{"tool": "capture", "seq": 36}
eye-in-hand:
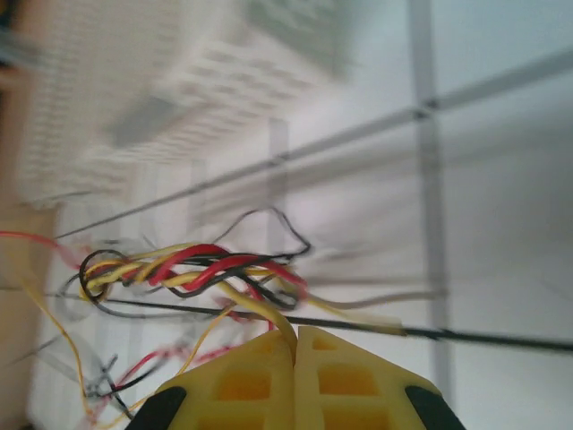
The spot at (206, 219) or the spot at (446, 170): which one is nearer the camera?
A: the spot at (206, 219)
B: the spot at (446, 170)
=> B: the spot at (446, 170)
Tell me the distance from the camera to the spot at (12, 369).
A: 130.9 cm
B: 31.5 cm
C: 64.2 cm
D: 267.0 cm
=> C: 64.2 cm
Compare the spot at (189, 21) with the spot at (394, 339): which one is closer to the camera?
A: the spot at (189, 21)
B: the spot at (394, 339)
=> B: the spot at (394, 339)
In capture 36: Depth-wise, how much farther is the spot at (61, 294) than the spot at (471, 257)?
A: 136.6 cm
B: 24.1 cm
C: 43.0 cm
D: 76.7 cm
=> C: 43.0 cm
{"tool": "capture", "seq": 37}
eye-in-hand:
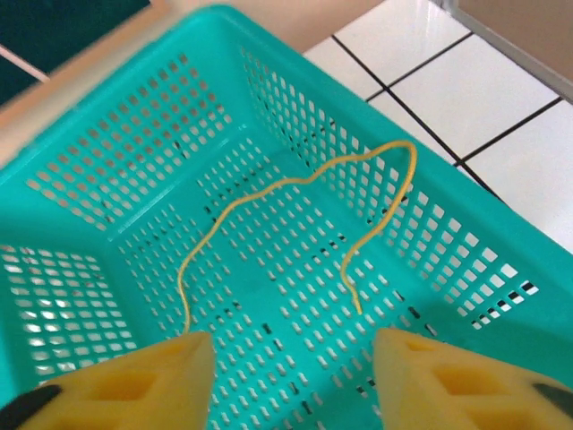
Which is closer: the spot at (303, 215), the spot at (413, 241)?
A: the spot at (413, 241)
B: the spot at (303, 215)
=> A: the spot at (413, 241)
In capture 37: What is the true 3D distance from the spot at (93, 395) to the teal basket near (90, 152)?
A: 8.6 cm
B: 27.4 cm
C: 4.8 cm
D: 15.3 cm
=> B: 27.4 cm
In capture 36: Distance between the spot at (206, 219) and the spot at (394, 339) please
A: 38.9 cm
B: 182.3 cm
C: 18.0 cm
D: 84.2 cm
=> C: 18.0 cm
